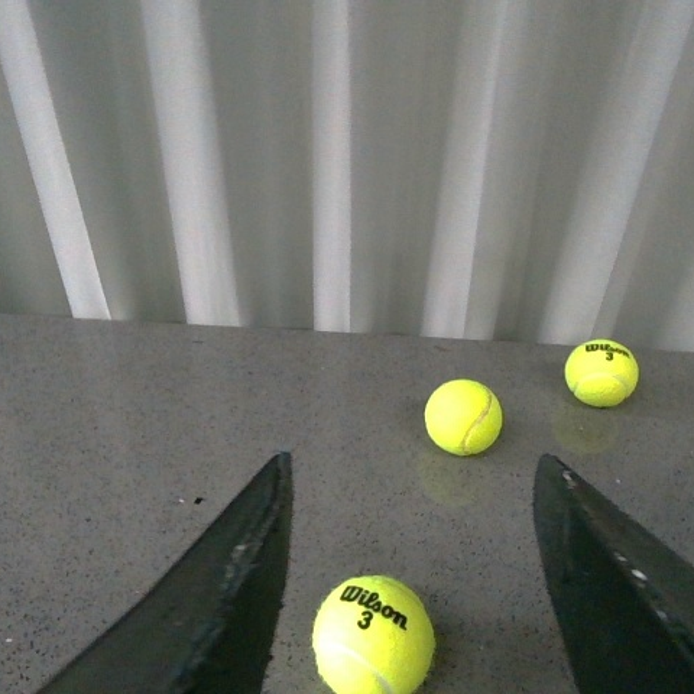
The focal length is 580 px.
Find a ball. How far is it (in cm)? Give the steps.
Pixel: (372, 629)
Opposite edges: (313, 634), (433, 634)
Apparent size = 433 - 313 = 120 px
True size ≈ 6.6 cm
Depth = focal length · true size / apparent size = 580 · 6.6 / 120 = 31.9 cm
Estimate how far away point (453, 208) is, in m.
0.610
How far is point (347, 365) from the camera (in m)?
0.636
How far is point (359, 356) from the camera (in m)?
0.653
